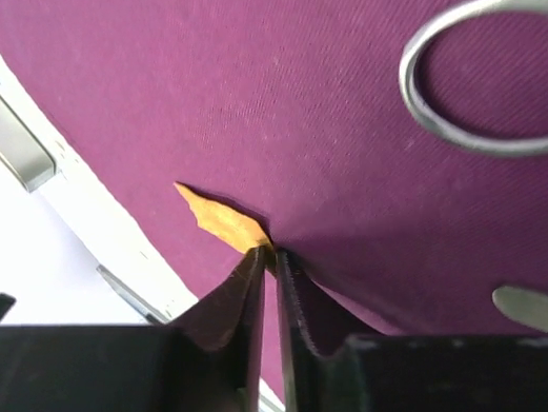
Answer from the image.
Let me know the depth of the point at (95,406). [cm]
3.0 cm
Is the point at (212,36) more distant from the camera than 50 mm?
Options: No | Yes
Yes
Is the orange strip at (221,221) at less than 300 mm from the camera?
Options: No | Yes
Yes
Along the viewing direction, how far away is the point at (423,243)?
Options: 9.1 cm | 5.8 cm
9.1 cm
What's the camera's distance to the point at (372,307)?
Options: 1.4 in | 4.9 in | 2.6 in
4.9 in
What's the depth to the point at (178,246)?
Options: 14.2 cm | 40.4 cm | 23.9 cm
23.9 cm
